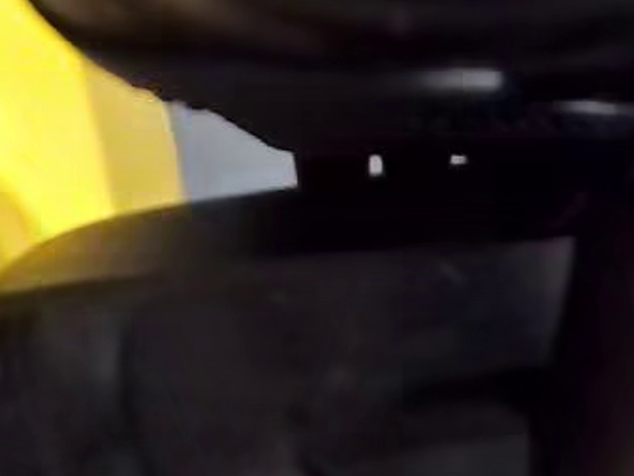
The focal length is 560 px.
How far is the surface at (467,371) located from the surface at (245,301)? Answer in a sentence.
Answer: The distance from the surface at (467,371) to the surface at (245,301) is 4.2 cm.
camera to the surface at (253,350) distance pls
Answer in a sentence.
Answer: By my estimate, the surface at (253,350) is 10.4 cm from the camera.
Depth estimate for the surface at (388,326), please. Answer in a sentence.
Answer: The surface at (388,326) lies at roughly 9.7 cm from the camera.
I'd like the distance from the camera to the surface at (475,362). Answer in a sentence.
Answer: The camera sees the surface at (475,362) at a depth of 10.0 cm.
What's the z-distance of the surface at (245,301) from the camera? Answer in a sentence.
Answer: The depth at the surface at (245,301) is 9.9 cm.
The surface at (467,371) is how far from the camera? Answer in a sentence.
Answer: The distance from the camera to the surface at (467,371) comes out to 10.1 cm.
